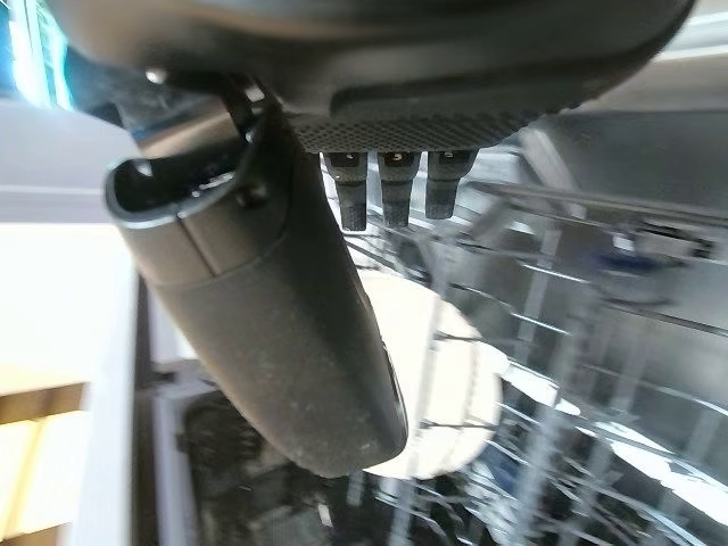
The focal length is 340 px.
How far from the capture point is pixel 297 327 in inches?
2.59

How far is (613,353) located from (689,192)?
12.2 centimetres

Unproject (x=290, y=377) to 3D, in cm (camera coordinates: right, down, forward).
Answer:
(-1.5, 2.0, 7.4)

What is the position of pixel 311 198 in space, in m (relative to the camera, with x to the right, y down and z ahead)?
(-0.009, -0.015, 0.060)

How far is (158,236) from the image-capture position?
0.052 m

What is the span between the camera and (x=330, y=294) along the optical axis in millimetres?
67

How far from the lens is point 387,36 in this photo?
4.1cm

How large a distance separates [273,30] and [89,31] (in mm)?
21

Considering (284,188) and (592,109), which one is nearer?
(284,188)

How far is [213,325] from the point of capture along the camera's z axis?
63mm

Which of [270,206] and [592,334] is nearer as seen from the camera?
[270,206]

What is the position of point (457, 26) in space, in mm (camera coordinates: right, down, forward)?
(11, -29, 39)

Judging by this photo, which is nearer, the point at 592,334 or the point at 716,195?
the point at 716,195

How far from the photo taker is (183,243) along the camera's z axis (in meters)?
0.052

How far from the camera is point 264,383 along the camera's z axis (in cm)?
7.4

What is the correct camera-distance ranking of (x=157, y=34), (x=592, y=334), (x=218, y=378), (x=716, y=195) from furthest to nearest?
(x=592, y=334) > (x=716, y=195) > (x=218, y=378) > (x=157, y=34)

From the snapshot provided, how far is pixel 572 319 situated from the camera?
0.264 meters

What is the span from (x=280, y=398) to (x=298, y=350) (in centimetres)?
1.5

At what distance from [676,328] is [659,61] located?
0.548 feet

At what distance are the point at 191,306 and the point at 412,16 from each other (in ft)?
0.176

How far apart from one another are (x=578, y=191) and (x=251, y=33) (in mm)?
242

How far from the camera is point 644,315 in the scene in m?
0.238

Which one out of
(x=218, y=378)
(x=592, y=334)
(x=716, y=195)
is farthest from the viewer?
(x=592, y=334)
